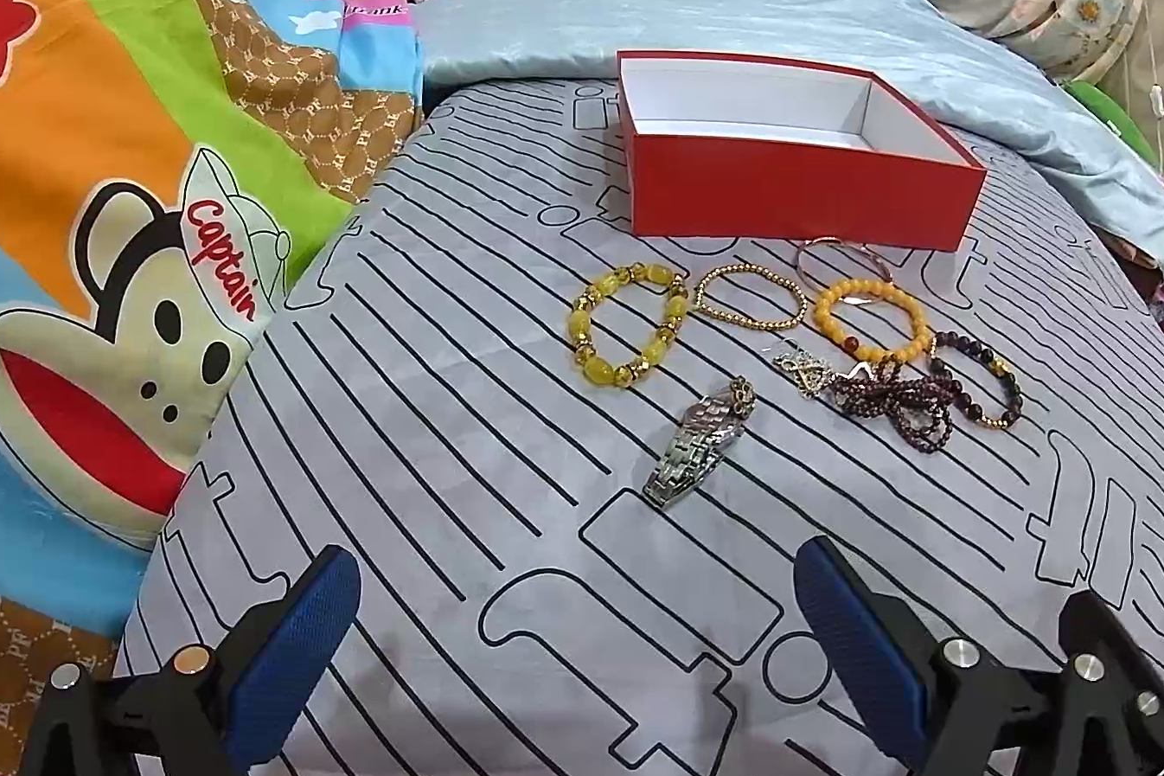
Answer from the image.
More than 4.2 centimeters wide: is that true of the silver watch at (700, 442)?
No
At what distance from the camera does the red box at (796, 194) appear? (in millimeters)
It's about 268 millimeters away.
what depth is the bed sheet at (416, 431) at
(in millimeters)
Roughly 224 millimeters from the viewpoint.
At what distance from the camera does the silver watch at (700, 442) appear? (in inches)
Approximately 8.0 inches.
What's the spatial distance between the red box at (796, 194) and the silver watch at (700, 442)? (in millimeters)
The distance is about 165 millimeters.
